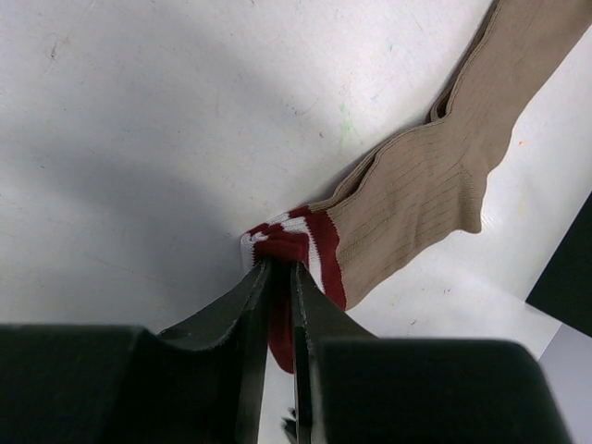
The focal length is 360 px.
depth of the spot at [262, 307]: 119 mm.
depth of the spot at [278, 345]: 166 mm.
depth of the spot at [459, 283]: 288 mm.
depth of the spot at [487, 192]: 253 mm.
